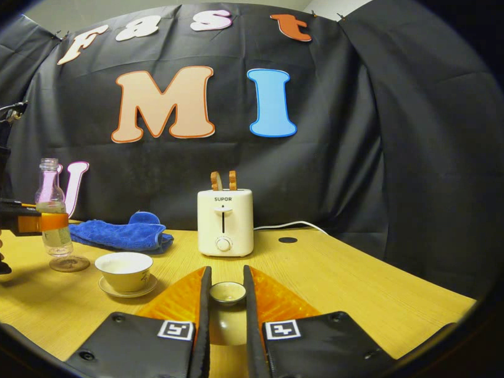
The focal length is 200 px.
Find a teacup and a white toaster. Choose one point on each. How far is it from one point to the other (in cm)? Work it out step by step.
Teacup: at (123, 266), depth ~ 25.6 cm
White toaster: at (225, 206), depth ~ 43.0 cm
Gap in the image plane ~ 18.3 cm
Depth gap = 43.0 - 25.6 = 17.4 cm
Distance = sqrt(gap in the image plane**2 + depth gap**2) = sqrt(18.3**2 + 17.4**2) = 25.3 cm
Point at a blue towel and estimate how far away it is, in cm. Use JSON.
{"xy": [137, 237], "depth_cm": 44.7}
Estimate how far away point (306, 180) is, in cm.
65.9
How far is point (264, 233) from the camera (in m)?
0.656
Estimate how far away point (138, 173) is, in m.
0.694
